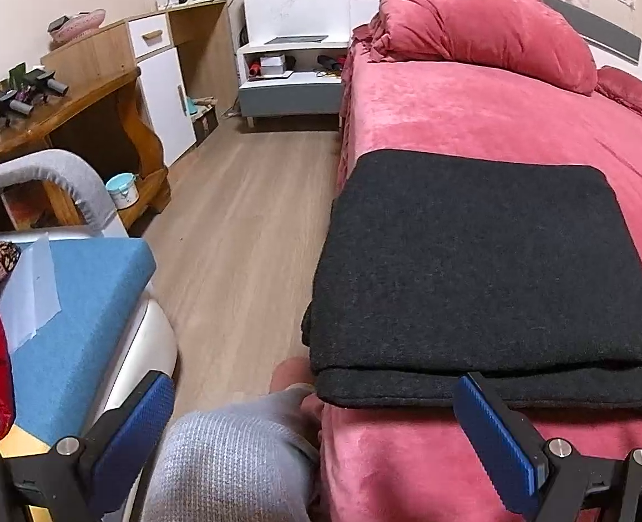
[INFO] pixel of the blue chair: (94, 286)
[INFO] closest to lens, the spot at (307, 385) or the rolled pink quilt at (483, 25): the spot at (307, 385)
